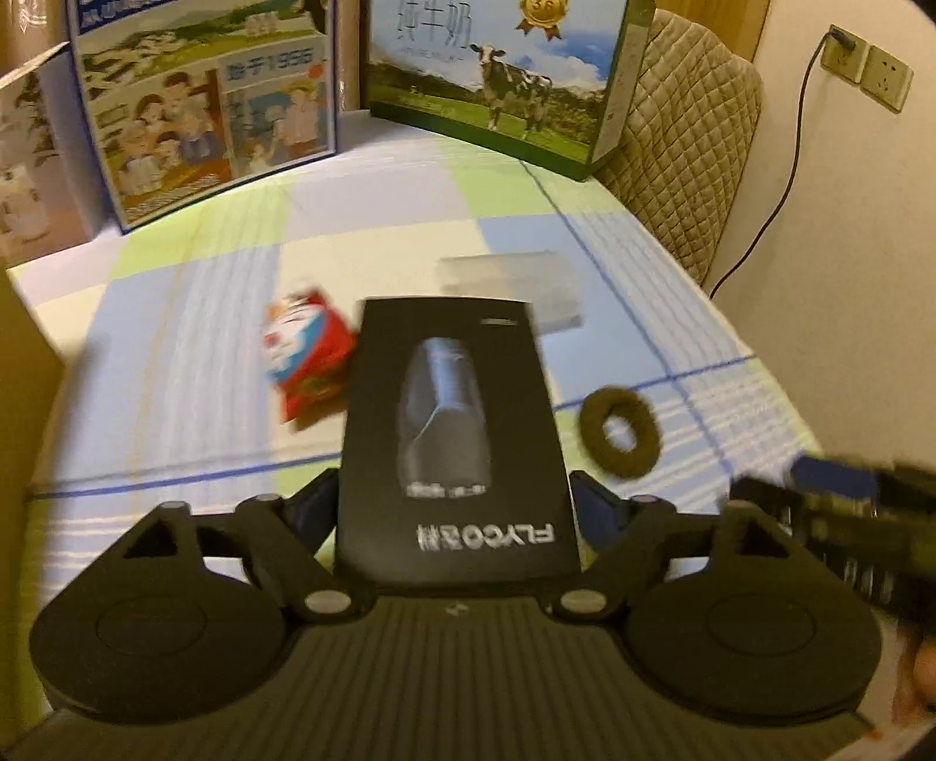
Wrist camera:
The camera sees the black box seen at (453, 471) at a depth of 12.7 cm.
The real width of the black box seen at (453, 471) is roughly 6.8 cm.
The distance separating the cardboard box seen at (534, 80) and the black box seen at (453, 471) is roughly 37.0 cm.
